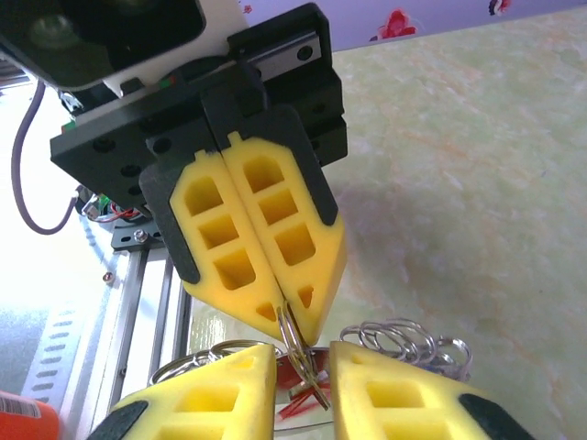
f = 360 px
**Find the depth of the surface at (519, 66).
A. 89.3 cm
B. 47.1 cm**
B

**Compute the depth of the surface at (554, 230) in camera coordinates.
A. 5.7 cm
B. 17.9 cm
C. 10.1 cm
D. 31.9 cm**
D

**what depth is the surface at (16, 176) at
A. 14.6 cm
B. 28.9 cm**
B

